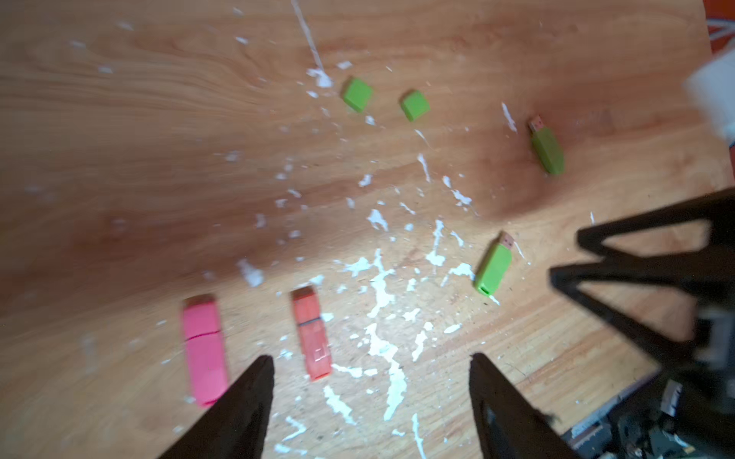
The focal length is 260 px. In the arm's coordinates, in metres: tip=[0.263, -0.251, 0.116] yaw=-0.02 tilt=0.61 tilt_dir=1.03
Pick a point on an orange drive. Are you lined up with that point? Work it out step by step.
Orange drive: at (312, 338)
Spot straight below the gripper: (327, 303)
Error right in the picture ≈ -0.012 m
Error up in the picture ≈ -0.019 m
Picture right, in the arm's axes = (cos(yaw), sin(yaw)) = (cos(-0.02), sin(-0.02)) = (1.000, -0.020)
Picture up, in the arm's axes = (-sin(yaw), cos(yaw)) = (0.020, 1.000)
Move = error right × picture right + error up × picture up = -0.012 × (1.000, -0.020) + (-0.019) × (0.020, 1.000) = (-0.012, -0.019) m
Target = tip + move = (0.263, -0.251) + (-0.012, -0.019) = (0.251, -0.270) m
Distance to move = √((-0.012)² + (-0.019)²) = 0.022 m
Lined up (within 0.02 m)? 0.022 ≥ 0.02, so no
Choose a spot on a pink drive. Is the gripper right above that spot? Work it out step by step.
Pink drive: at (204, 350)
Spot straight below the gripper: (327, 303)
Error right in the picture ≈ -0.077 m
Error up in the picture ≈ -0.020 m
Picture right, in the arm's axes = (cos(yaw), sin(yaw)) = (cos(-0.02), sin(-0.02)) = (1.000, -0.020)
Picture up, in the arm's axes = (-sin(yaw), cos(yaw)) = (0.020, 1.000)
Move = error right × picture right + error up × picture up = -0.077 × (1.000, -0.020) + (-0.020) × (0.020, 1.000) = (-0.077, -0.018) m
Target = tip + move = (0.263, -0.251) + (-0.077, -0.018) = (0.186, -0.269) m
Distance to move = √((-0.077)² + (-0.018)²) = 0.079 m
Lined up (within 0.02 m)? 0.079 ≥ 0.02, so no
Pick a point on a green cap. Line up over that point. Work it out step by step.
Green cap: at (357, 93)
Spot straight below the gripper: (327, 303)
Error right in the picture ≈ 0.020 m
Error up in the picture ≈ 0.145 m
Picture right, in the arm's axes = (cos(yaw), sin(yaw)) = (cos(-0.02), sin(-0.02)) = (1.000, -0.020)
Picture up, in the arm's axes = (-sin(yaw), cos(yaw)) = (0.020, 1.000)
Move = error right × picture right + error up × picture up = 0.020 × (1.000, -0.020) + 0.145 × (0.020, 1.000) = (0.023, 0.145) m
Target = tip + move = (0.263, -0.251) + (0.023, 0.145) = (0.286, -0.106) m
Distance to move = √(0.023² + 0.145²) = 0.147 m
Lined up to begin with (within 0.02 m)? 0.147 ≥ 0.02, so no
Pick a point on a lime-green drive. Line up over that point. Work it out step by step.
Lime-green drive: at (493, 266)
Spot straight below the gripper: (327, 303)
Error right in the picture ≈ 0.145 m
Error up in the picture ≈ 0.020 m
Picture right, in the arm's axes = (cos(yaw), sin(yaw)) = (cos(-0.02), sin(-0.02)) = (1.000, -0.020)
Picture up, in the arm's axes = (-sin(yaw), cos(yaw)) = (0.020, 1.000)
Move = error right × picture right + error up × picture up = 0.145 × (1.000, -0.020) + 0.020 × (0.020, 1.000) = (0.145, 0.017) m
Target = tip + move = (0.263, -0.251) + (0.145, 0.017) = (0.408, -0.234) m
Distance to move = √(0.145² + 0.017²) = 0.146 m
Lined up to begin with (within 0.02 m)? 0.146 ≥ 0.02, so no
